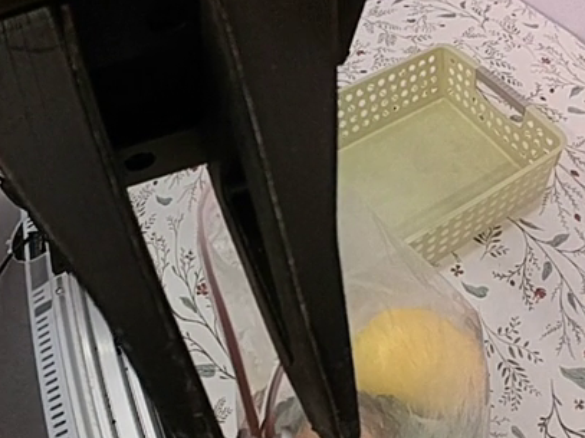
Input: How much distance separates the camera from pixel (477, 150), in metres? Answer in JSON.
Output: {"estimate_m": 0.547}
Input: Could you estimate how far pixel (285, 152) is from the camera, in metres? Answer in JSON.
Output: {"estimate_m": 0.070}
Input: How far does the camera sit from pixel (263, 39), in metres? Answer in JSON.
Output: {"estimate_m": 0.069}
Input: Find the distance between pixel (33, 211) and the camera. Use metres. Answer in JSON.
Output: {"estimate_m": 0.060}
